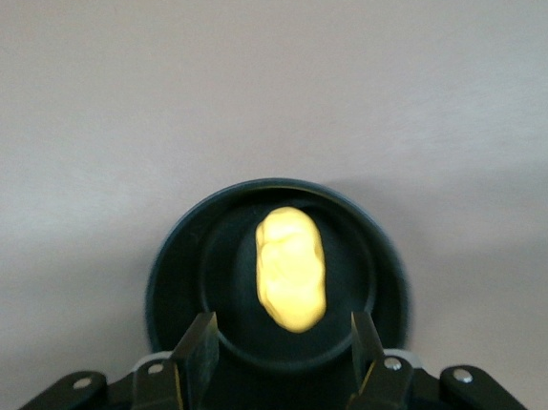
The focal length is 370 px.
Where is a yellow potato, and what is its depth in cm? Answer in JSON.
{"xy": [289, 243], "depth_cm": 26.8}
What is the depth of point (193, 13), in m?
0.328
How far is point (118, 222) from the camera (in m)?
0.329
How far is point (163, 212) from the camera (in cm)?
32.8
